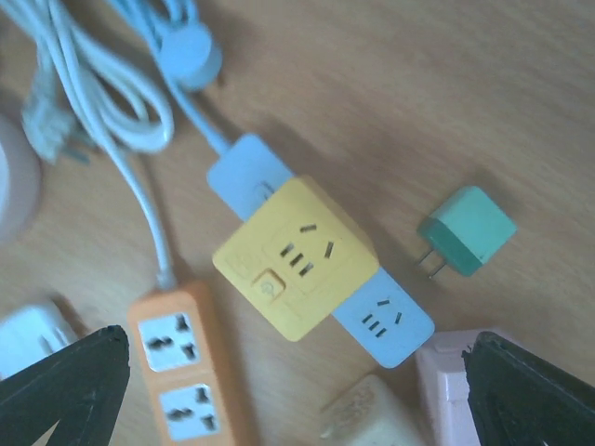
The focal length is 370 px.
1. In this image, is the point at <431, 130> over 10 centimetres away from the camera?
Yes
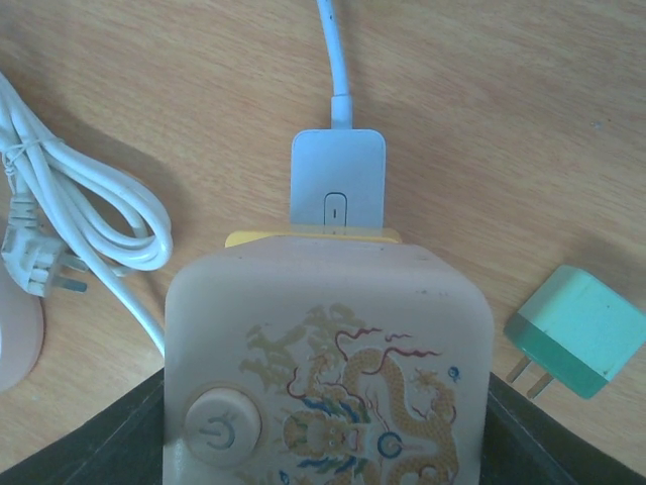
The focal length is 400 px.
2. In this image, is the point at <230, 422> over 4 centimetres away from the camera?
Yes
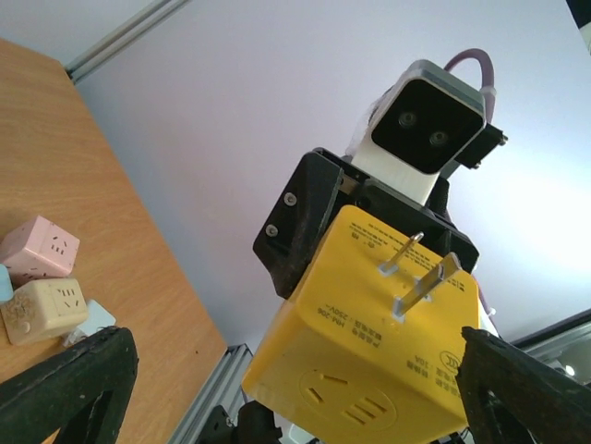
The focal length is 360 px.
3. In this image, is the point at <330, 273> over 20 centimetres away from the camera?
No
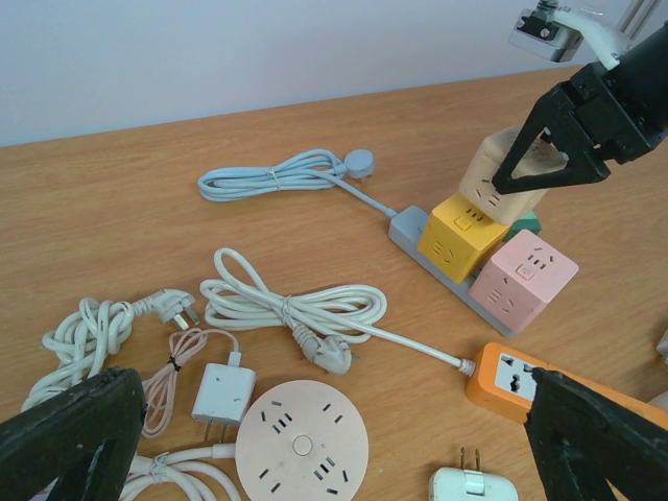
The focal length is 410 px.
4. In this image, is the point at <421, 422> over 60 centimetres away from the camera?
No
